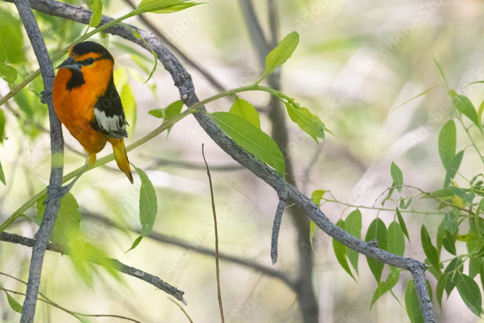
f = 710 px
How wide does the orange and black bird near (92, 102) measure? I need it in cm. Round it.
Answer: 8 centimeters
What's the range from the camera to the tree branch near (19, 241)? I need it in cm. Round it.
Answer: 76 centimeters
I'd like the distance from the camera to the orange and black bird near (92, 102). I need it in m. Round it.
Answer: 0.90 meters
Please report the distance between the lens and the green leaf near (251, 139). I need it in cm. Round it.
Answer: 66 centimeters
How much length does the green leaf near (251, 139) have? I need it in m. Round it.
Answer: 0.08 meters
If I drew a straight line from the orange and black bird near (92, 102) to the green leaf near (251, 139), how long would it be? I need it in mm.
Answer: 297 millimeters
